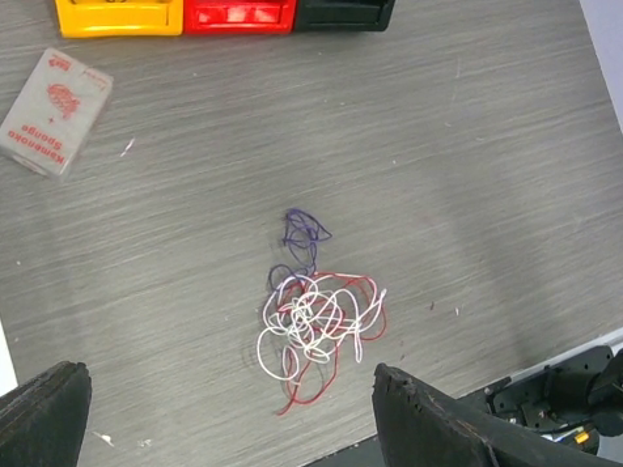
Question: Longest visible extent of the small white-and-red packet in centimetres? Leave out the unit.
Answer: 11.4

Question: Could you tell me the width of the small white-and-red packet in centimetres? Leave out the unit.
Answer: 7.0

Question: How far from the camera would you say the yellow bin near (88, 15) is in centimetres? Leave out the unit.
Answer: 48.6

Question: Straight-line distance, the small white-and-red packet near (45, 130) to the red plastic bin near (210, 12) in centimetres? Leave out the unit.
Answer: 20.6

